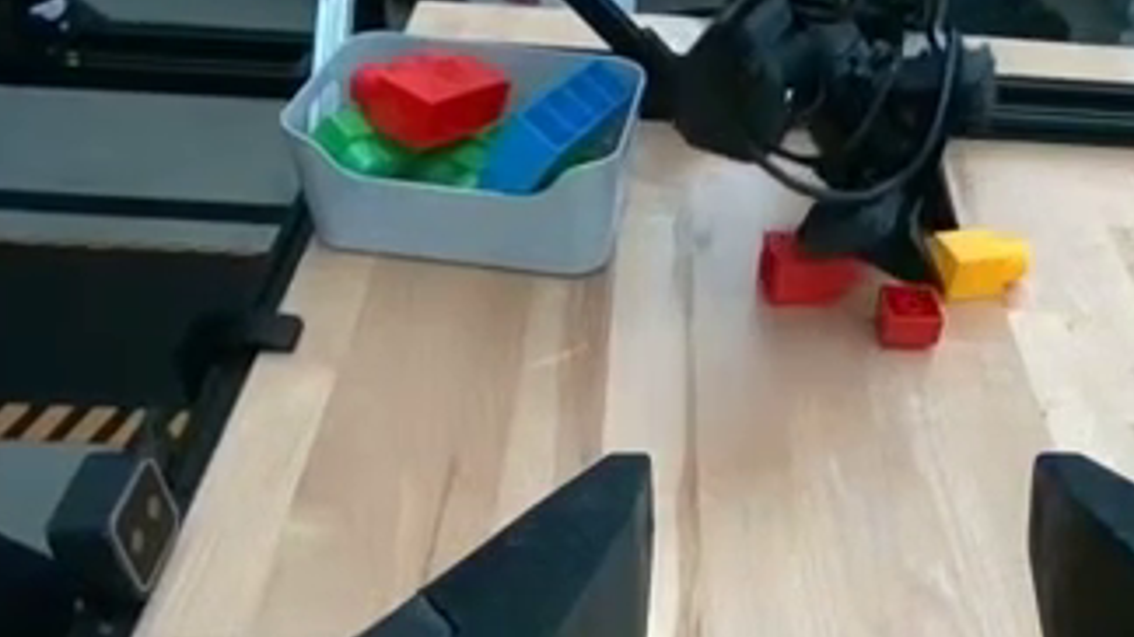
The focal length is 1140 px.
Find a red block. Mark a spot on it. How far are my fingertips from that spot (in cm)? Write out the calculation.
Where the fingertips would meet: pixel (842, 491), depth ≈ 10.9 cm
Red block: pixel (428, 96), depth ≈ 65.1 cm
Ahead = object depth - fingertip depth = 65.1 - 10.9 = 54.2 cm
Right of the fingertips ≈ -18.5 cm
Down from the fingertips ≈ -13.4 cm
Straight-line distance = √(ahead² + right² + down²) = √(54.2² + (-18.5)² + (-13.4)²) = 58.8 cm
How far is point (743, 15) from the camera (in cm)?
55.3
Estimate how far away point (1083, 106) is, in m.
0.878
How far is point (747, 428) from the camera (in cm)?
58.2
